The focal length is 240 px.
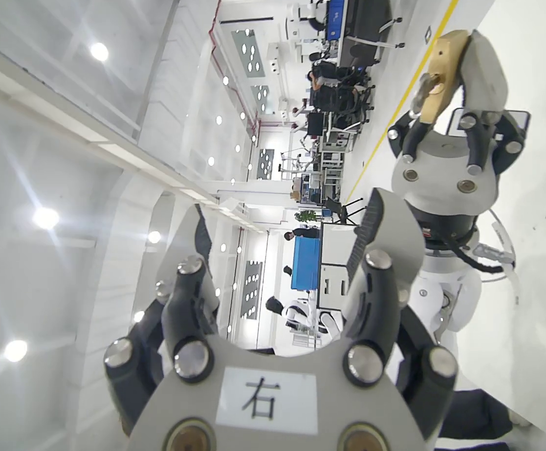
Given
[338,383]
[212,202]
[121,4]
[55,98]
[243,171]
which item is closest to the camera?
[338,383]

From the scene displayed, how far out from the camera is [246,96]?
7.201m

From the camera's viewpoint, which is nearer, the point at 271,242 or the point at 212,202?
the point at 212,202

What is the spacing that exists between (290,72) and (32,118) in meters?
6.168

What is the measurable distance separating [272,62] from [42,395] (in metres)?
8.299

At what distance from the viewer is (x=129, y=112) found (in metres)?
3.949

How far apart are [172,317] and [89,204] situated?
4.359m

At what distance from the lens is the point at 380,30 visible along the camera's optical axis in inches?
112.68

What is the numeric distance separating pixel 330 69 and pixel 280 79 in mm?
2945

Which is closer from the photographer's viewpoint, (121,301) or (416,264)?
(416,264)

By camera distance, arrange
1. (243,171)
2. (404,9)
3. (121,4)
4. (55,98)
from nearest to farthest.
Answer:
(55,98)
(404,9)
(121,4)
(243,171)

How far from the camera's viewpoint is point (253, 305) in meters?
7.697

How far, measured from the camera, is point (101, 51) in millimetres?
3171

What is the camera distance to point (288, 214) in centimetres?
721.0

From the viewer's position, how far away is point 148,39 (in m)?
4.080

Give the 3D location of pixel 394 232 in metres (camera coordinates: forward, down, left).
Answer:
(0.100, 0.003, -0.051)

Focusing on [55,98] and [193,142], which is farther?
[193,142]

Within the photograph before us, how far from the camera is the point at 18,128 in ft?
7.917

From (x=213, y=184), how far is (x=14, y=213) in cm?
388.2

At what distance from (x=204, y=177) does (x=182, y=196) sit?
128.5cm

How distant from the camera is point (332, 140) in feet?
18.923

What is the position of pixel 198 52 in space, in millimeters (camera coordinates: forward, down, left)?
(4561, -3661, 1573)

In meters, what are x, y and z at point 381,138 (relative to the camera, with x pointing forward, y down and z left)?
(3.511, -1.320, -1.667)
